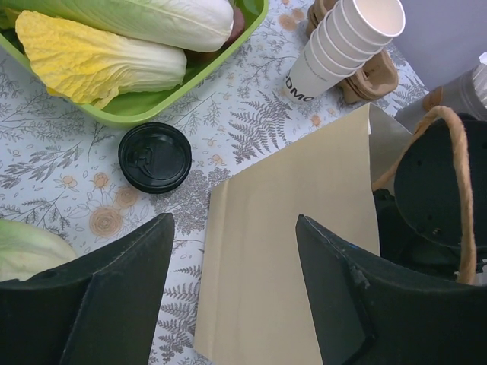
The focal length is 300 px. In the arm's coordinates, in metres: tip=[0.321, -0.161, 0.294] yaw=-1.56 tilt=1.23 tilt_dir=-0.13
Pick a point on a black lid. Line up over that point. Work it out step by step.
Black lid: at (154, 151)
Going straight down, the gripper lands at: (161, 260)
Error right in the image: about -0.025 m
Error up in the image: about 0.136 m
Image right, in the arm's axes = (cos(yaw), sin(yaw)) = (cos(-1.56), sin(-1.56)) = (0.011, -1.000)
Image up, in the arm's axes = (-sin(yaw), cos(yaw)) = (1.000, 0.011)
Move = error right * image right + error up * image up = -0.025 * (0.011, -1.000) + 0.136 * (1.000, 0.011) = (0.136, 0.026) m
New position = tip + move = (0.321, -0.161) + (0.136, 0.026) = (0.457, -0.135) m
Distance to move = sqrt(0.136^2 + 0.026^2) = 0.138 m
Already lined up (within 0.02 m)? 0.138 >= 0.02, so no
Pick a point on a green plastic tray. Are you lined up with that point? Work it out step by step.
Green plastic tray: at (122, 106)
Going straight down, the gripper lands at: (161, 260)
Error right in the image: about -0.073 m
Error up in the image: about 0.208 m
Image right, in the arm's axes = (cos(yaw), sin(yaw)) = (cos(-1.56), sin(-1.56)) = (0.011, -1.000)
Image up, in the arm's axes = (-sin(yaw), cos(yaw)) = (1.000, 0.011)
Move = error right * image right + error up * image up = -0.073 * (0.011, -1.000) + 0.208 * (1.000, 0.011) = (0.207, 0.075) m
New position = tip + move = (0.321, -0.161) + (0.207, 0.075) = (0.528, -0.086) m
Distance to move = sqrt(0.207^2 + 0.075^2) = 0.220 m
Lined up (within 0.02 m)? 0.220 >= 0.02, so no
